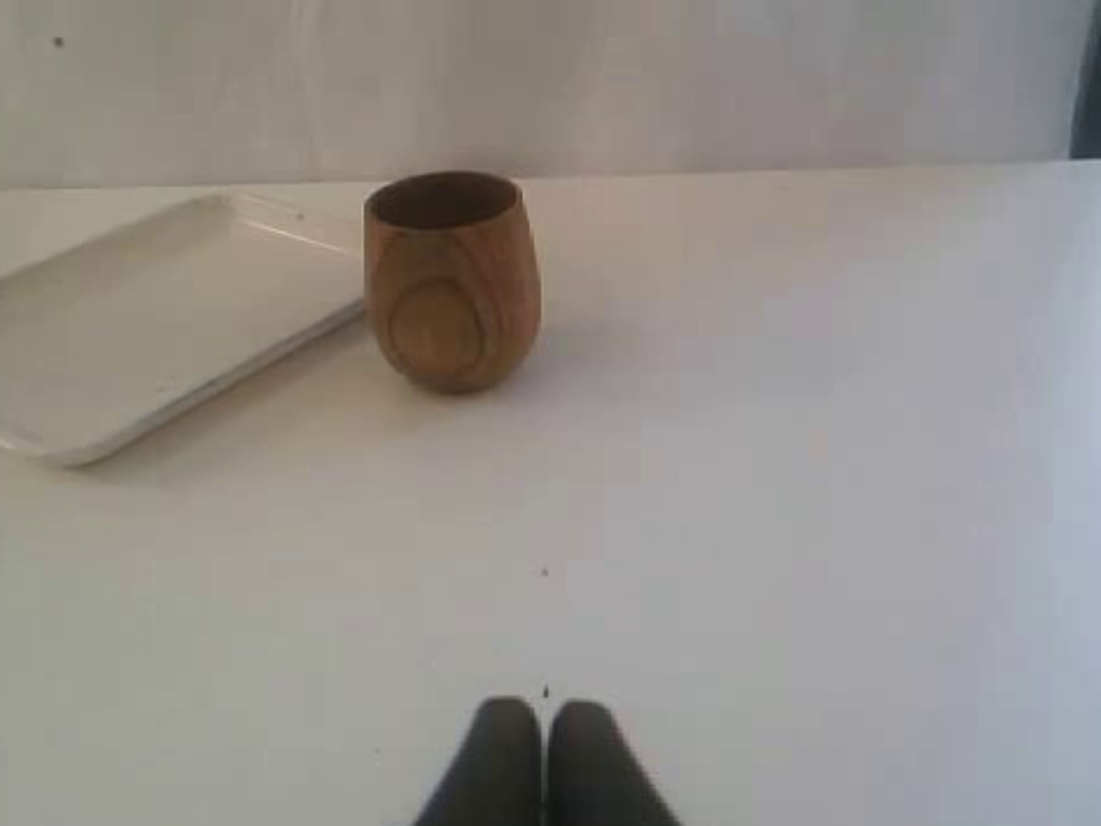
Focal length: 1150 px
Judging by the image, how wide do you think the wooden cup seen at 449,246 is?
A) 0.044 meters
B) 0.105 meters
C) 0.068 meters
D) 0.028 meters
C)
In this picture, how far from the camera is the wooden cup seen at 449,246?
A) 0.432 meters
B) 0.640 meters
A)
